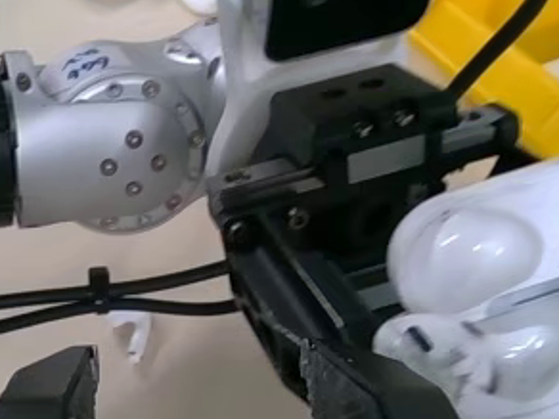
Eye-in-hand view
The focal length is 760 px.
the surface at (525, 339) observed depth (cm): 11.8
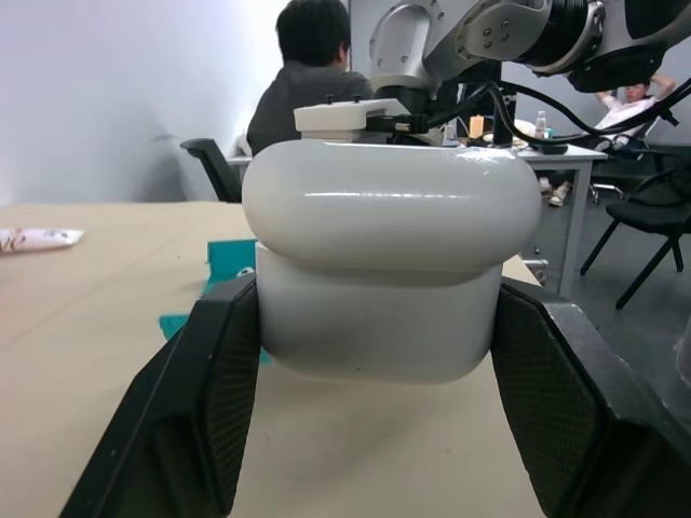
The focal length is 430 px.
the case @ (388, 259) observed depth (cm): 7.5
